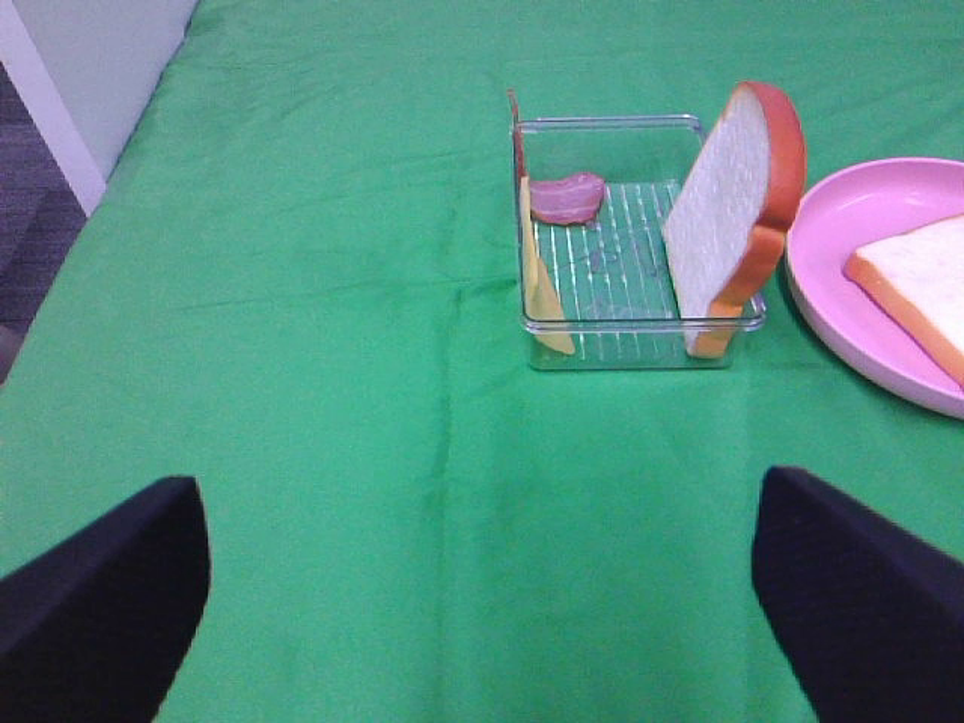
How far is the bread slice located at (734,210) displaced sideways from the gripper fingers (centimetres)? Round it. 14 centimetres to the right
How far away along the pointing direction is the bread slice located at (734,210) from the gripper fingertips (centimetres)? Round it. 29 centimetres
